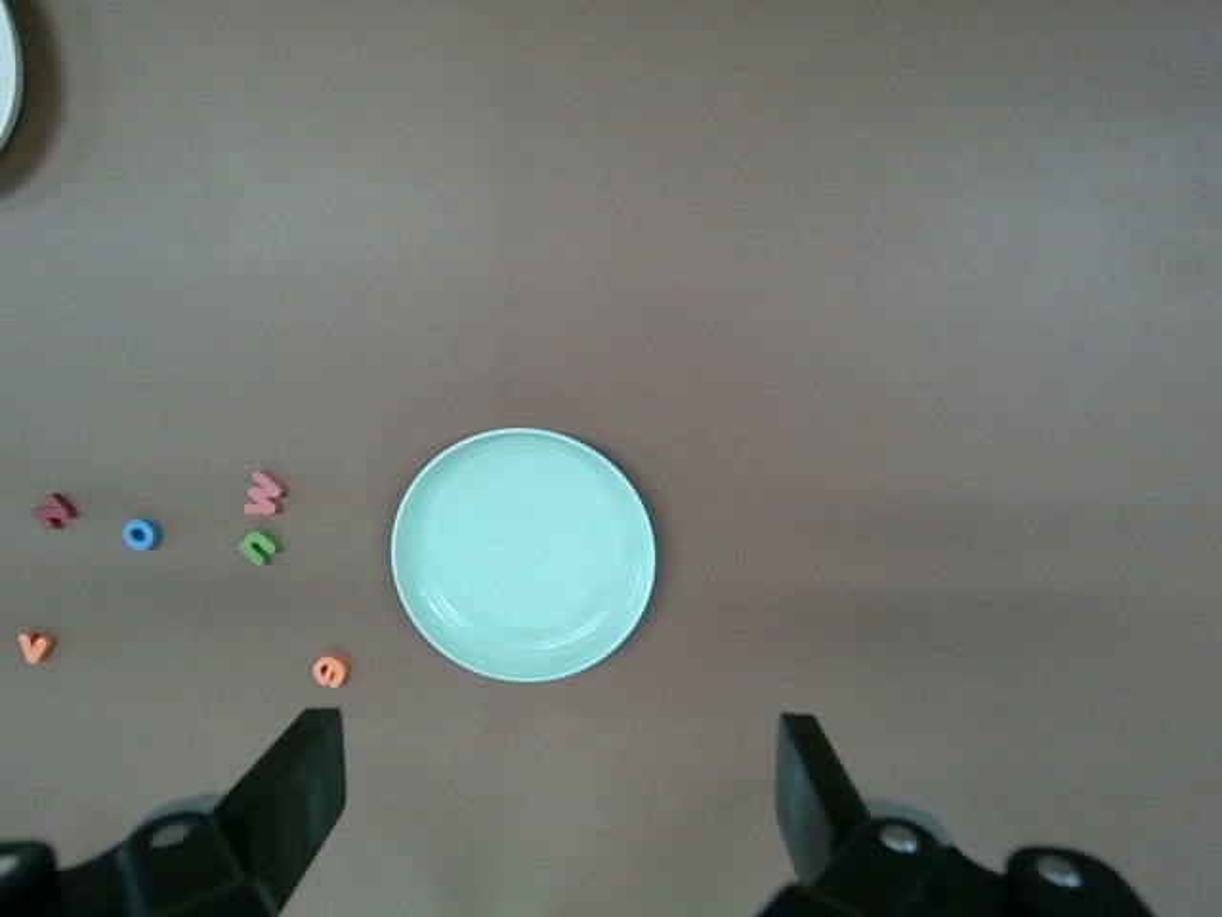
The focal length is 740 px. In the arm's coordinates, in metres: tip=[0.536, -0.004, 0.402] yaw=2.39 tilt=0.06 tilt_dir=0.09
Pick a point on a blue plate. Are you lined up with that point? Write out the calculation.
Blue plate: pixel (524, 554)
Where the gripper would land: (616, 455)
Error right in the image ≈ -0.073 m
Error up in the image ≈ -0.077 m
Image right, in the arm's axes = (cos(yaw), sin(yaw)) = (cos(2.39), sin(2.39)) = (-0.731, 0.683)
Image up, in the arm's axes = (-sin(yaw), cos(yaw)) = (-0.683, -0.731)
Move = error right × image right + error up × image up = -0.073 × (-0.731, 0.683) + (-0.077) × (-0.683, -0.731) = (0.106, 0.006) m
Target = tip + move = (0.536, -0.004) + (0.106, 0.006) = (0.642, 0.002) m
Distance to move = √(0.106² + 0.006²) = 0.106 m
Lined up (within 0.02 m)? 0.106 ≥ 0.02, so no
